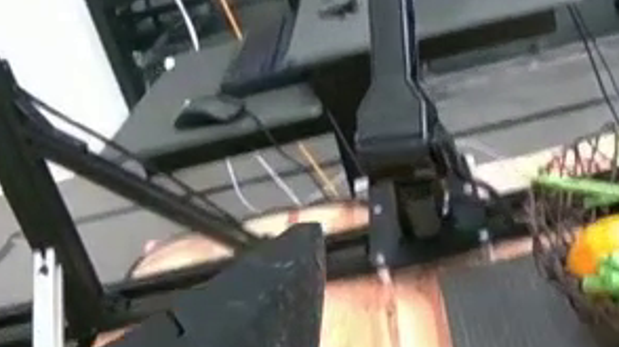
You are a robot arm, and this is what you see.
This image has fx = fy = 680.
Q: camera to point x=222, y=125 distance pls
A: Roughly 107.1 centimeters.
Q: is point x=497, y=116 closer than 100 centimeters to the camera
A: No.
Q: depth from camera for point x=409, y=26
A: Roughly 66.6 centimeters.
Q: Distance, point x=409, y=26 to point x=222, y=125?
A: Roughly 47.0 centimeters.
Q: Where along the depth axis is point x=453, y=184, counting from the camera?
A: Roughly 73.8 centimeters.
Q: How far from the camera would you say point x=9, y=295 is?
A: Roughly 295.0 centimeters.
